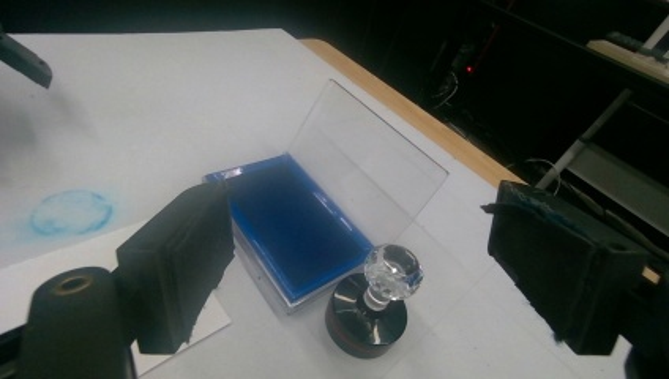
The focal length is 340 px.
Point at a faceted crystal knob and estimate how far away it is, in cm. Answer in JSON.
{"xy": [393, 270], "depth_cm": 19.2}
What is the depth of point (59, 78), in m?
0.355
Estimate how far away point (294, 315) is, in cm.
23.5
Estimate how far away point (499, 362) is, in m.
0.248
